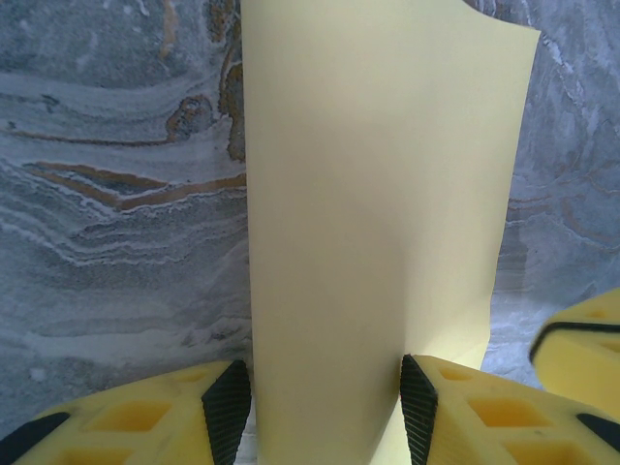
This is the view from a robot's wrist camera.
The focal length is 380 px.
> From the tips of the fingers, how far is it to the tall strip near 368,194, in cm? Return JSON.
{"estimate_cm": 4.6}
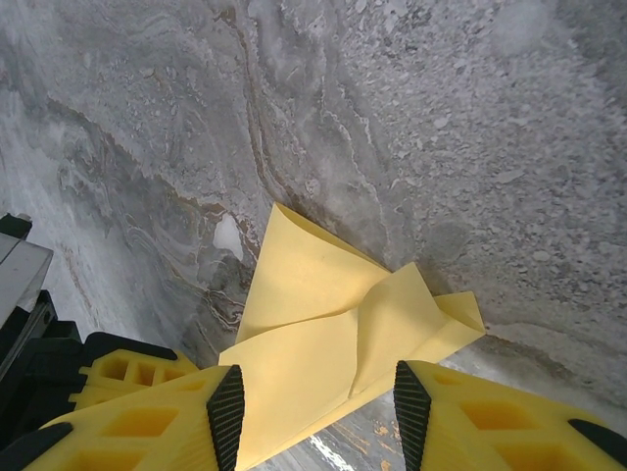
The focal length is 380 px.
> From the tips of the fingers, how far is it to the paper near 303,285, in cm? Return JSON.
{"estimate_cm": 4.8}
